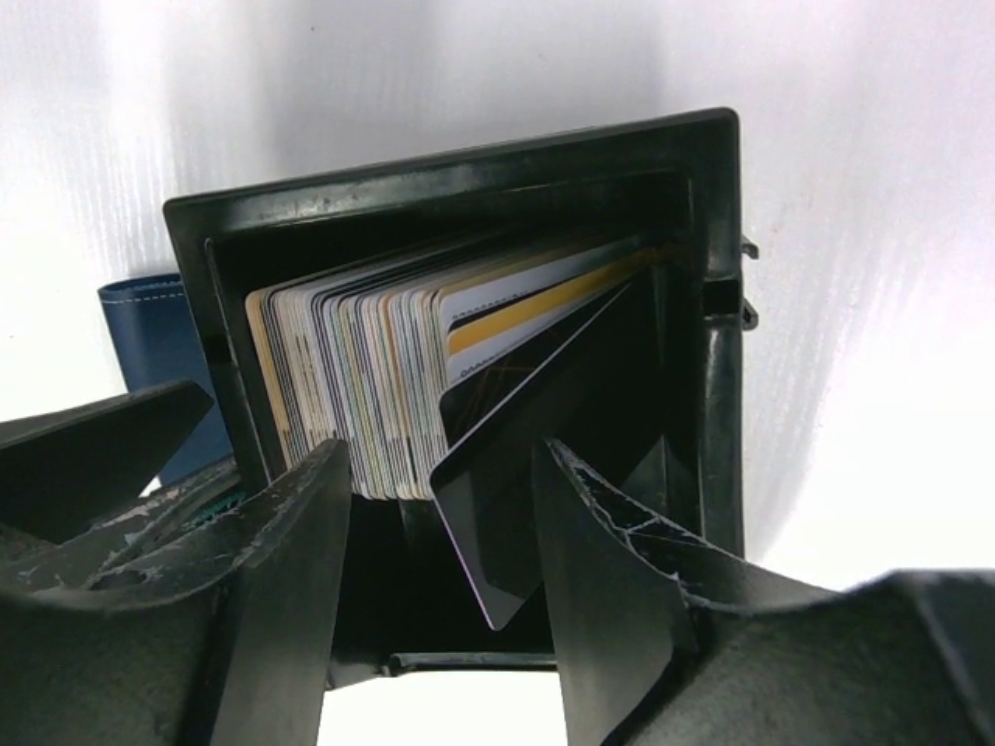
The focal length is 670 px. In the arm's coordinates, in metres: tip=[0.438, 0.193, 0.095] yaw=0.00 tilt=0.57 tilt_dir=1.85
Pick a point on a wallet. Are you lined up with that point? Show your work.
Wallet: at (145, 303)
Going straight down, the gripper lands at: (438, 450)
Offset right in the image ≈ -0.115 m
Offset up in the image ≈ 0.013 m
Image right, in the arm's axes = (cos(yaw), sin(yaw)) = (cos(0.00), sin(0.00)) = (1.000, 0.000)
Image up, in the arm's axes = (-sin(yaw), cos(yaw)) = (0.000, 1.000)
Move = offset right × image right + offset up × image up = -0.115 × (1.000, 0.000) + 0.013 × (0.000, 1.000) = (-0.115, 0.013) m
Goal = tip + move = (0.438, 0.193) + (-0.115, 0.013) = (0.323, 0.206) m
Length of the move = √((-0.115)² + 0.013²) = 0.116 m
Lined up (within 0.02 m)? 0.116 ≥ 0.02, so no
